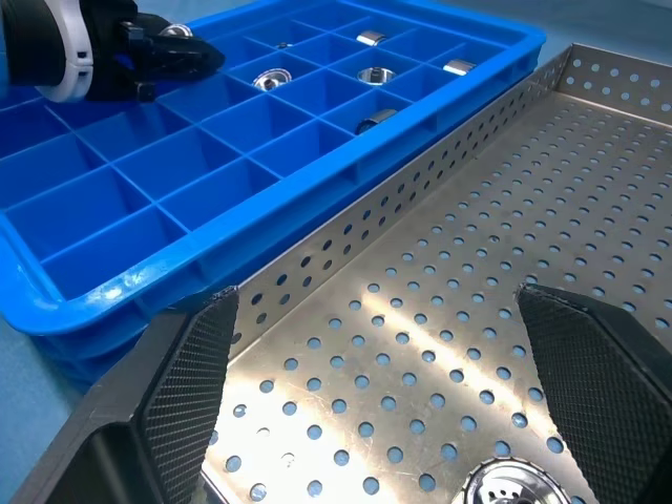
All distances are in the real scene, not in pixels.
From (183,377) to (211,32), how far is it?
1.181 feet

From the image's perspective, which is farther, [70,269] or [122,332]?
[70,269]

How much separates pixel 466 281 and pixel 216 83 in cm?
23.1

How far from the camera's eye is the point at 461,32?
361 mm

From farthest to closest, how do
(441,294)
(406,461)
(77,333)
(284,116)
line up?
(284,116) → (441,294) → (406,461) → (77,333)

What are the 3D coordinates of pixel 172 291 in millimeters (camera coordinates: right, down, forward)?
(-63, 16, 166)

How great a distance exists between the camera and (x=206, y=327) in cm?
7.8

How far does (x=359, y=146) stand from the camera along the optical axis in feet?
0.706

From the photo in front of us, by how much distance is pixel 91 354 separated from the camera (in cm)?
14.8

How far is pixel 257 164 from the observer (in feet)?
0.769

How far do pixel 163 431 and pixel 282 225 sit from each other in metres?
0.141

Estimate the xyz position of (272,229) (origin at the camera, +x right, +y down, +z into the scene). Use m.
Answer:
(-0.027, -0.010, 0.193)

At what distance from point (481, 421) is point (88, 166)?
27.1 cm

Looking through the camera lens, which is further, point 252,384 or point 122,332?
point 252,384

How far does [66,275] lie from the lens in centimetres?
18.9

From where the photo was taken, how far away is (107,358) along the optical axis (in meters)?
0.156

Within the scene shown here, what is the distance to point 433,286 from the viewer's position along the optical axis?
23.2cm
